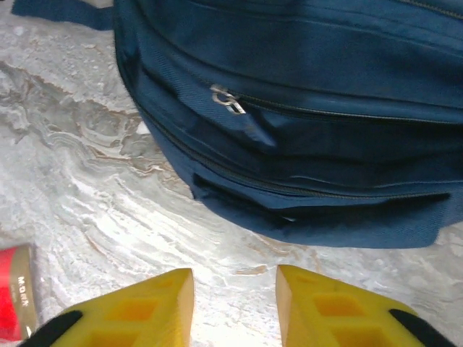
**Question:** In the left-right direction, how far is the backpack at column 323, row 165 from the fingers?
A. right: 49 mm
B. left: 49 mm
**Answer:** A.

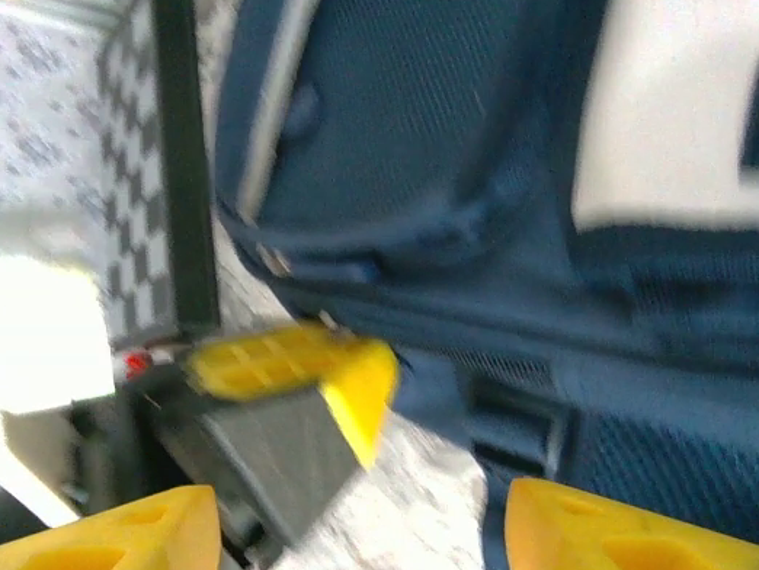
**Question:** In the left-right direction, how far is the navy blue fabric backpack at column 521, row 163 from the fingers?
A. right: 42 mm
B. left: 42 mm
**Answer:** A.

